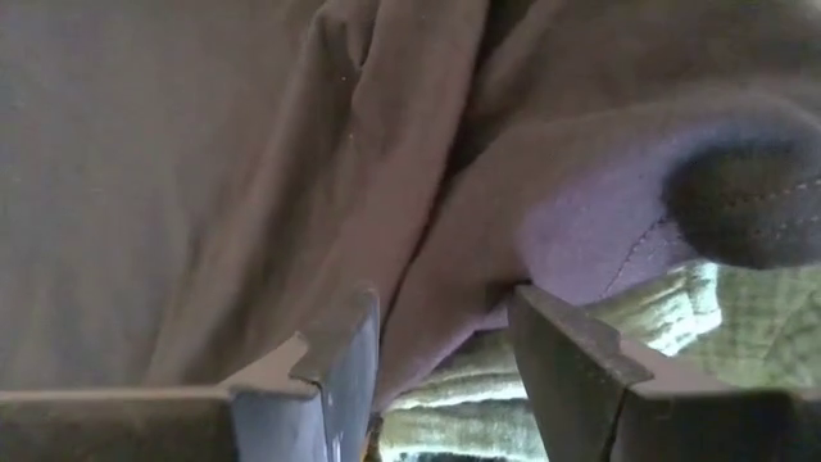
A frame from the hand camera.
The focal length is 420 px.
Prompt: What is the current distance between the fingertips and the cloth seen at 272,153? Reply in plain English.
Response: Measured from the fingertips, the cloth seen at 272,153 is 112 millimeters away.

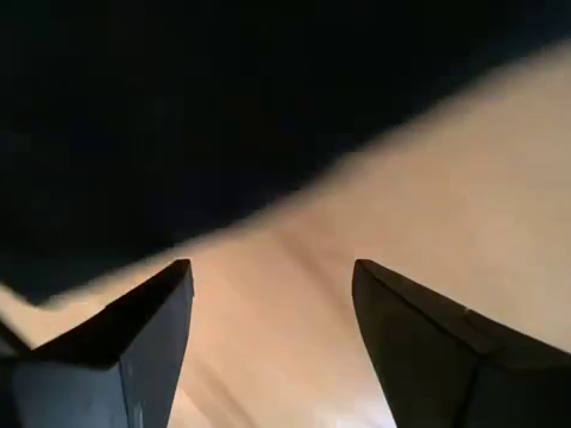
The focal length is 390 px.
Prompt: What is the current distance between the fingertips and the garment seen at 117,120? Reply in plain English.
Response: Measured from the fingertips, the garment seen at 117,120 is 96 millimeters away.

